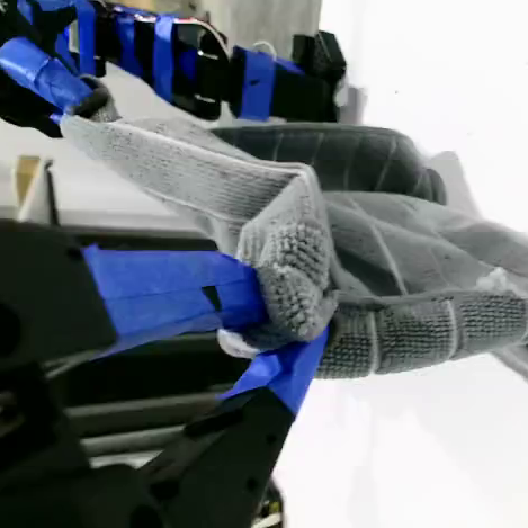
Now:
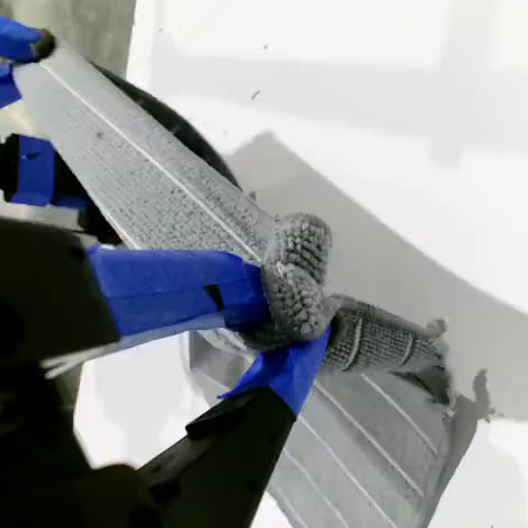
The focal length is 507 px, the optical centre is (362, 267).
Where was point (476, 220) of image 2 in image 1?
out of view
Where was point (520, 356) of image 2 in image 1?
out of view
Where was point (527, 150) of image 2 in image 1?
out of view
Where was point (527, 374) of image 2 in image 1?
out of view
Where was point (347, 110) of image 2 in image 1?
out of view
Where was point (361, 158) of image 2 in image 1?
out of view
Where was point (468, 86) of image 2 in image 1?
out of view
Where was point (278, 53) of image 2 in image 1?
out of view
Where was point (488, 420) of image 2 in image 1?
out of view
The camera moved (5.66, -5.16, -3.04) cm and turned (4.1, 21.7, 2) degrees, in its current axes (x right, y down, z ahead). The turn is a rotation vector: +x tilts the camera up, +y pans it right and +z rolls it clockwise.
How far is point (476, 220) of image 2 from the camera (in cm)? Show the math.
Same point in image 1: out of view, so can't triangulate
Estimated depth ≈ 21.7 cm
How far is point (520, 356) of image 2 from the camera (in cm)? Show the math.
Same point in image 1: out of view, so can't triangulate
Estimated depth ≈ 20.3 cm
